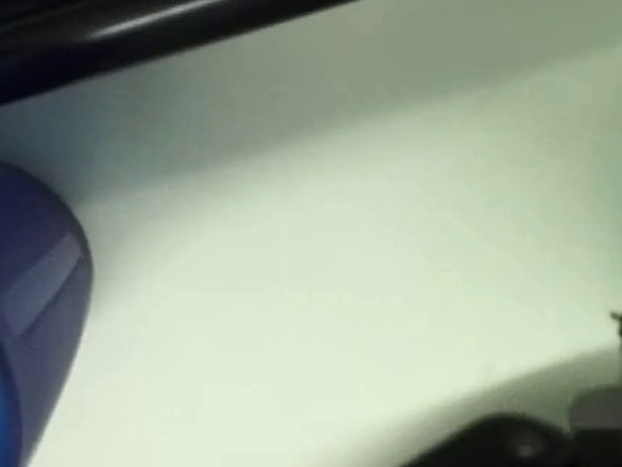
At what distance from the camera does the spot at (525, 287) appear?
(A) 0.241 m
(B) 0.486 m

A

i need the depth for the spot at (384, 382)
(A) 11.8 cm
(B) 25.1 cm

B

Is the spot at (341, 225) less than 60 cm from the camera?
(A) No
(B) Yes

B

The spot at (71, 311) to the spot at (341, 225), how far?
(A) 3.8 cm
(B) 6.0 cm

B

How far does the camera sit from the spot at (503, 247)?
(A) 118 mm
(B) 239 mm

B

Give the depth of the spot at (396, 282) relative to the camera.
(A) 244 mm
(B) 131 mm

A

